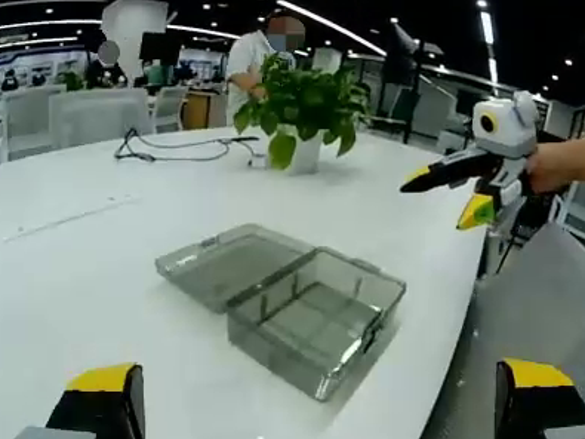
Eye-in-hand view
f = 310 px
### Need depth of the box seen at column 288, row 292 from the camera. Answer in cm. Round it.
about 34cm

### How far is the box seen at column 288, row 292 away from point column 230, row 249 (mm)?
about 96mm

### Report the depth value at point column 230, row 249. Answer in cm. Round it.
about 38cm

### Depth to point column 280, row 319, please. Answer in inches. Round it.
about 12in

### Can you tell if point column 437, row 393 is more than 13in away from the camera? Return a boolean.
false

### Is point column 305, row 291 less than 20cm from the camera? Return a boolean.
false

